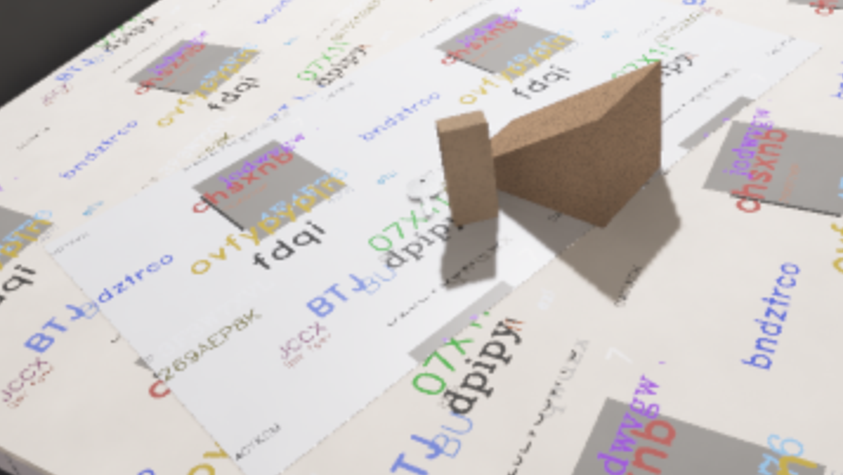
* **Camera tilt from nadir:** 50°
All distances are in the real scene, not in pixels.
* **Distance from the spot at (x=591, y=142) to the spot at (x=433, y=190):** 14.0 cm
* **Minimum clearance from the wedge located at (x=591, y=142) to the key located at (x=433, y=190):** 1.4 cm
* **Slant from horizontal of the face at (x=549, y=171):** 90°
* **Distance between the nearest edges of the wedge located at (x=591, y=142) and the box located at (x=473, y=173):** 1.4 cm
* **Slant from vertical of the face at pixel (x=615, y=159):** 0°
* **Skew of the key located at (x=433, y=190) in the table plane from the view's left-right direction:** 84°
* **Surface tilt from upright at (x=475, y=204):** 0°
